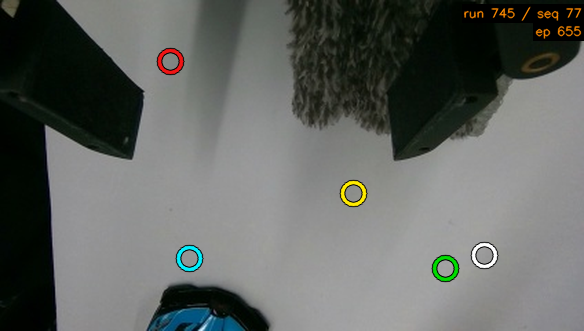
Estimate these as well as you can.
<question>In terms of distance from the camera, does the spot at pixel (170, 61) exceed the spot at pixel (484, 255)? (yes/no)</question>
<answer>no</answer>
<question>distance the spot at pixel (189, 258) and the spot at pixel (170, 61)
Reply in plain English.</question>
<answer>Estimated: 11.2 cm.</answer>
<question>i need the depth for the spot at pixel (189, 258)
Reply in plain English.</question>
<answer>Roughly 17.9 cm from the viewpoint.</answer>
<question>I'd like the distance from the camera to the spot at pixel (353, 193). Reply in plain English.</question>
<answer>That's 15.9 cm.</answer>
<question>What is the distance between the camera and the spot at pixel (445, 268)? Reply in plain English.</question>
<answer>17.4 cm.</answer>
